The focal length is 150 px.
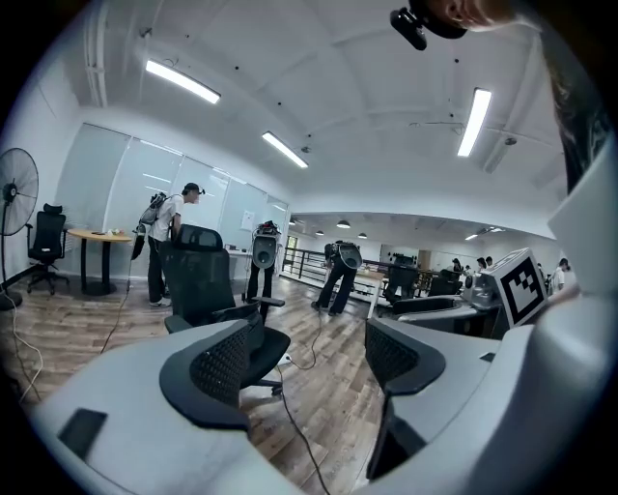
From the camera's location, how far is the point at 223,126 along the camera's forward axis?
2.475m

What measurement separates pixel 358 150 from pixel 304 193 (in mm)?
2061

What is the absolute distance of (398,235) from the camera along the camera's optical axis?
17.369 ft

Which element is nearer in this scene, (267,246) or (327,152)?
(267,246)

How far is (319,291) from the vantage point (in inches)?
145.86

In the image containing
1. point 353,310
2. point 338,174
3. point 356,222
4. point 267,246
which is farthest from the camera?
point 356,222

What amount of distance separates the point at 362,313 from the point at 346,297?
0.685 m

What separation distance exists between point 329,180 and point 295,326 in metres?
3.865

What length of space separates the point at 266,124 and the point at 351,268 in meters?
3.506

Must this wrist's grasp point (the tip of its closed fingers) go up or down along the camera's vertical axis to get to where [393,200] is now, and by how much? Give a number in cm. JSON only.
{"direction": "up", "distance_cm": 115.5}

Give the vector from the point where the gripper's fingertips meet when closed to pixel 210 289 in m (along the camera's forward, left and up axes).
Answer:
(0.747, 0.683, -0.240)

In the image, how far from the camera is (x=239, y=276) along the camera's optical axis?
3.454 meters

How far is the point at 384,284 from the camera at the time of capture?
279.1cm

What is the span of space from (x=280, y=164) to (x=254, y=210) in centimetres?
164.2

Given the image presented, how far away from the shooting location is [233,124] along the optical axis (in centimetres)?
256.5

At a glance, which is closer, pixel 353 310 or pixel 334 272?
pixel 334 272

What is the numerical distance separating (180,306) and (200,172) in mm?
2963

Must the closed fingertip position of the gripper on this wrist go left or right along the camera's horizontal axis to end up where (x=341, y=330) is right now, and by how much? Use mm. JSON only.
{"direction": "right", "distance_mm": 434}

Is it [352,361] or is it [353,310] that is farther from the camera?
[353,310]

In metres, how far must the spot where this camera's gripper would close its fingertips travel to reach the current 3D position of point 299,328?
1.937

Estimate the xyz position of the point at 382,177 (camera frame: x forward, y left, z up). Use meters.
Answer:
(3.294, -1.881, 1.770)

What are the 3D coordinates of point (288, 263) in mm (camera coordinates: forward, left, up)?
(4892, 719, -580)

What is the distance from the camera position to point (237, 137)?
9.263ft

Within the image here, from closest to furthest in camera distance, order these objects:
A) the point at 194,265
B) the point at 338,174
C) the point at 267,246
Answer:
the point at 194,265 → the point at 267,246 → the point at 338,174

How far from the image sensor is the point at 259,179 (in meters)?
3.601

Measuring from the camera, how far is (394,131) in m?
2.328

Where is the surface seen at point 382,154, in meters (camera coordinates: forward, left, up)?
(3.074, -1.846, 2.321)
